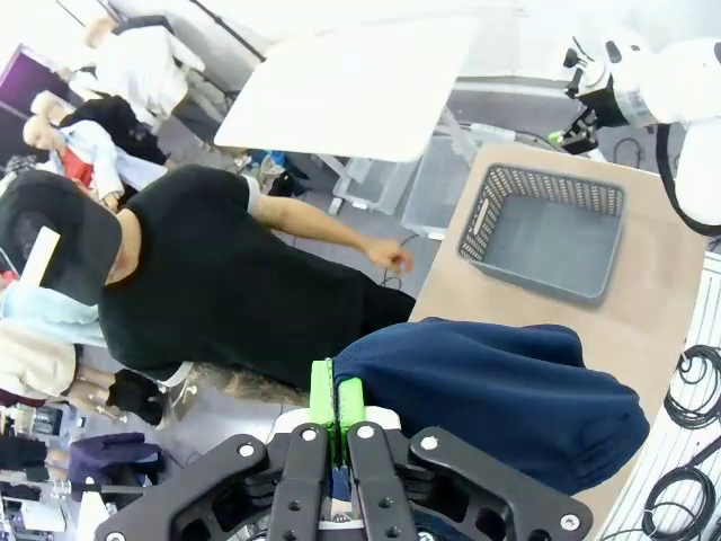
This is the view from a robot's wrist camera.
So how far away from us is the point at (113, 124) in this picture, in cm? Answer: 200 centimeters.
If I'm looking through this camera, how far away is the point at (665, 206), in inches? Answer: 27 inches.
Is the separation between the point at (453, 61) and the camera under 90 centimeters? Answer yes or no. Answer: No.
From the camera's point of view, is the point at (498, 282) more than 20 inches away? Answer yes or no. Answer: Yes.
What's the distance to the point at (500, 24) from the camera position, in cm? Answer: 164 centimeters.
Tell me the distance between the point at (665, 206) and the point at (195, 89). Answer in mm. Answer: 3158 millimeters.
